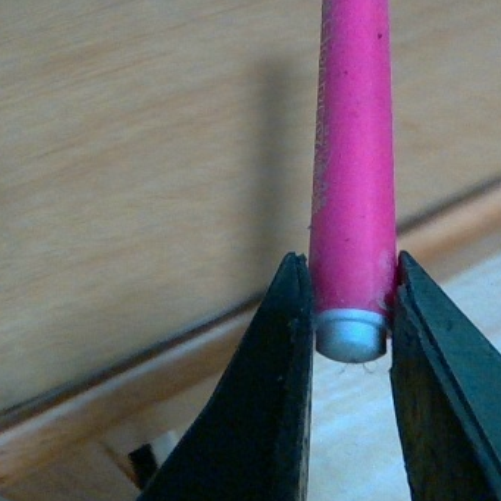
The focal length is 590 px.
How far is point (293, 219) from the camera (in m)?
0.20
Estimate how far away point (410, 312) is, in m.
0.09
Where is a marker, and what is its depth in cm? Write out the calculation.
Pixel: (354, 112)
Edge pixels: (318, 100), (391, 100)
Size in the image = 391 − 318 = 73 px
Actual size ≈ 1.5 cm
Distance from the camera = focal length × actual size / size in the image = 590 × 1.5 / 73 = 12.1 cm
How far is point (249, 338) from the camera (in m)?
0.08
